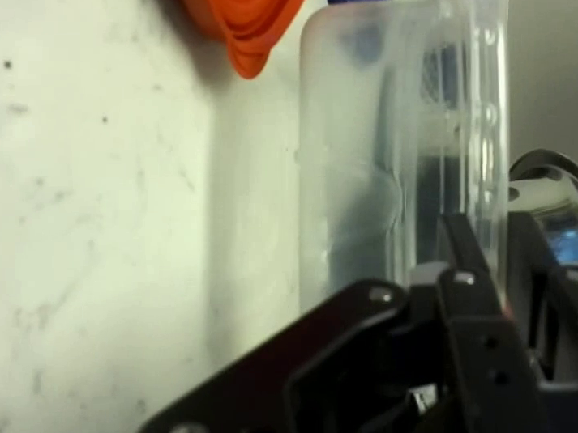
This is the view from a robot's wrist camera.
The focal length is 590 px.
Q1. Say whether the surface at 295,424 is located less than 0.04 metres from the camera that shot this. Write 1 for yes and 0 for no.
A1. 0

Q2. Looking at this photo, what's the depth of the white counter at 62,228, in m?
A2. 0.143

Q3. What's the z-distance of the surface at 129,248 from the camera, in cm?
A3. 16.9

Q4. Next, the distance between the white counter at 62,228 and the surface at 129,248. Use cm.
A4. 2.7

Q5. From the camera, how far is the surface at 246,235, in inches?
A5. 9.6

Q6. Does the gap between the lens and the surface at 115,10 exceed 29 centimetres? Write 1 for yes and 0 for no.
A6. 0

